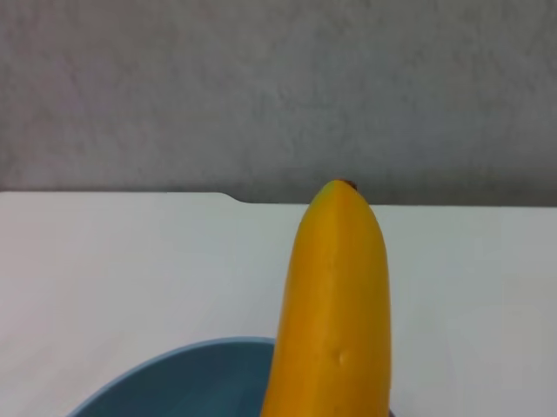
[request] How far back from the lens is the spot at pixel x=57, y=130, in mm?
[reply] 701 mm.
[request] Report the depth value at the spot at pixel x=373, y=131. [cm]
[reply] 50.8 cm.
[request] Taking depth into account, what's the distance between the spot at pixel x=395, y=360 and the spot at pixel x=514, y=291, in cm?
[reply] 10.4 cm.
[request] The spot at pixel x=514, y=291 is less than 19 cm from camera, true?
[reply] No.
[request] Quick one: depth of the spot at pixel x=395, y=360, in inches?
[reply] 13.4 in.
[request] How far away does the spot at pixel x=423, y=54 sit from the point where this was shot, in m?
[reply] 0.451 m.
